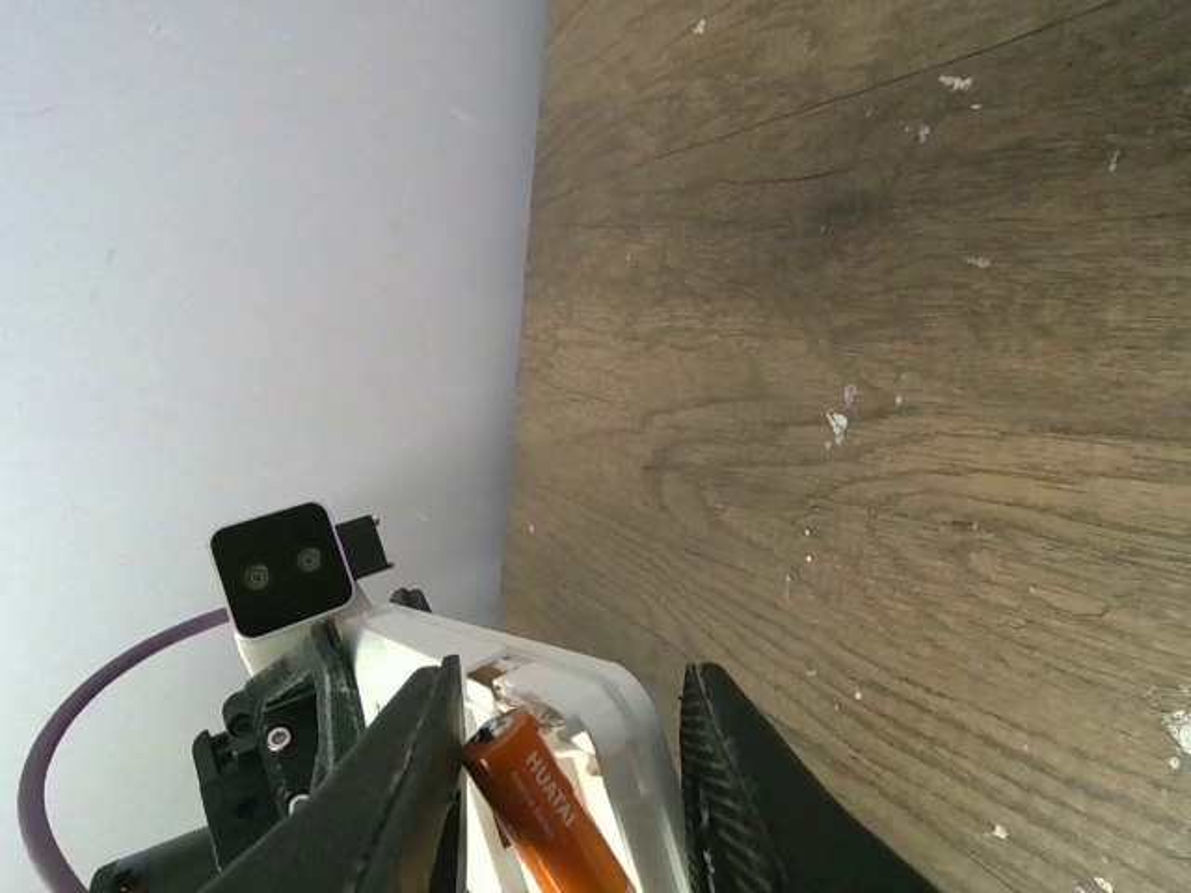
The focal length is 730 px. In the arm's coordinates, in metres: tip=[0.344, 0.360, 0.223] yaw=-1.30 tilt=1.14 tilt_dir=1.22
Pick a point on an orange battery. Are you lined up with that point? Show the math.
Orange battery: pixel (564, 851)
Going straight down, the gripper lands at: (603, 708)
Offset right in the picture ~ 0.010 m, after correcting for the viewing angle (in raw pixels, the point is left of the landing spot)
Offset up in the picture ~ -0.012 m
Picture right, in the arm's axes = (cos(yaw), sin(yaw)) = (cos(-1.30), sin(-1.30)) = (0.267, -0.964)
Picture up, in the arm's axes = (-sin(yaw), cos(yaw)) = (0.964, 0.267)
Move = offset right * picture right + offset up * picture up = 0.010 * (0.267, -0.964) + (-0.012) * (0.964, 0.267) = (-0.009, -0.013) m
Target = tip + move = (0.344, 0.360) + (-0.009, -0.013) = (0.335, 0.347) m
Length of the move = sqrt((-0.009)**2 + (-0.013)**2) = 0.016 m
Lined up (within 0.02 m)? 0.016 < 0.02, so yes
